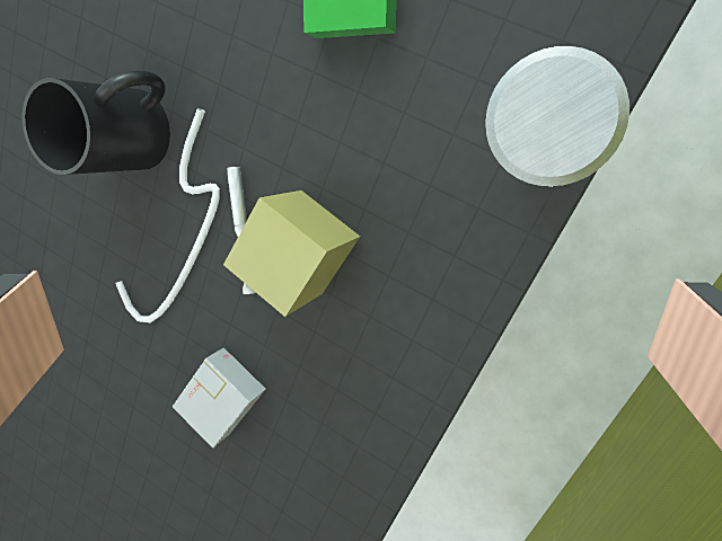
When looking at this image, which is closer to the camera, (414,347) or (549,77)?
(549,77)

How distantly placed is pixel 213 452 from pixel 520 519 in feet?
3.370

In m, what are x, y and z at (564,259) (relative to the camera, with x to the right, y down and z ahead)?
(0.434, -0.023, 1.070)

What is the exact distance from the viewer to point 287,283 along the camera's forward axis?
0.345m

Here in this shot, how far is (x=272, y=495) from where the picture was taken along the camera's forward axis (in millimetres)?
477

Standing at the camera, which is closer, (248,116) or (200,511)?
(248,116)

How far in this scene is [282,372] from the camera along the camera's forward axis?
439 mm

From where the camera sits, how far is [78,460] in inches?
22.64

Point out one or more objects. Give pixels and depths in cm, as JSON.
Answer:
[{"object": "mug", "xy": [109, 122], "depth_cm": 36.8}, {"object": "box", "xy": [218, 397], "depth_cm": 43.7}, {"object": "can", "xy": [557, 116], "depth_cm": 19.4}, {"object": "block", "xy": [349, 17], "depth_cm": 32.7}]

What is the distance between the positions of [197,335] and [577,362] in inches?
35.87

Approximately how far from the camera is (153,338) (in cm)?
48.7

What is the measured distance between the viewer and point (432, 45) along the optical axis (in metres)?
0.332

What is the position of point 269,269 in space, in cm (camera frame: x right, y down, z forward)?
(-6.4, 0.0, 34.8)

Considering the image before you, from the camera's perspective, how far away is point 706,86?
0.912 meters

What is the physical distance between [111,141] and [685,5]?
0.380 metres

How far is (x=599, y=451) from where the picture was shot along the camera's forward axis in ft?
3.577

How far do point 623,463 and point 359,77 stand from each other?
0.921 m

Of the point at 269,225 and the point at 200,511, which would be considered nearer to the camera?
the point at 269,225
